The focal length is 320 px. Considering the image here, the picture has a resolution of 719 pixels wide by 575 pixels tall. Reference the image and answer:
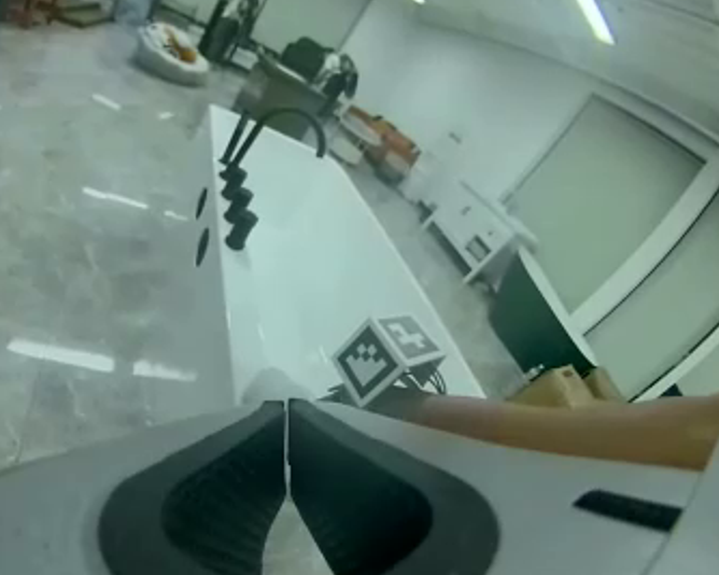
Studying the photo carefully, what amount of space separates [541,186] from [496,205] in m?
0.694

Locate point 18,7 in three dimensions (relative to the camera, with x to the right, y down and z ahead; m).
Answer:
(-3.161, -2.720, 1.325)

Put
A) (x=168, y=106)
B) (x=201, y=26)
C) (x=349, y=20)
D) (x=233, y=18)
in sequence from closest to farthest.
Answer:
(x=168, y=106)
(x=233, y=18)
(x=201, y=26)
(x=349, y=20)

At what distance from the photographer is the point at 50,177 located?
97.2 cm

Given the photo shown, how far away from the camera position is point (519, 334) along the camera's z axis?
2889 mm

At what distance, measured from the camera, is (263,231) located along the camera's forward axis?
1550 mm

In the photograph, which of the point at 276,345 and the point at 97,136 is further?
the point at 97,136

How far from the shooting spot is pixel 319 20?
186.70 inches

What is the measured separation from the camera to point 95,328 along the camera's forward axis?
32.05 inches

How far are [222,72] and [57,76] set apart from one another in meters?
2.985

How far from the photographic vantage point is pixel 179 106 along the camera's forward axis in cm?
223.5

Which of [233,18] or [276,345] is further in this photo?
[233,18]

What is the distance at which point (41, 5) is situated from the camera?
1.621 metres

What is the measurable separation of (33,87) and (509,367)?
4.175 m

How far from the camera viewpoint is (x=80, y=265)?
2.903 ft

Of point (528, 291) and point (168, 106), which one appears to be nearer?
point (168, 106)

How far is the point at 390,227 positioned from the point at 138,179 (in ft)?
7.890

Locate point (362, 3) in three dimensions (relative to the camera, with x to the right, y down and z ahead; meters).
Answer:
(0.347, -5.149, 4.765)

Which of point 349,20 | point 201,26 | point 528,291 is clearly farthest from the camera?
point 349,20

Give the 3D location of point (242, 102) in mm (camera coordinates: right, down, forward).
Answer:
(-920, -1544, 2308)

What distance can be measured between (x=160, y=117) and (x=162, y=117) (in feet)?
0.085

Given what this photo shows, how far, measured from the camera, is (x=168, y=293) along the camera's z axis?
3.588 ft

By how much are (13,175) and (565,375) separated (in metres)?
3.157
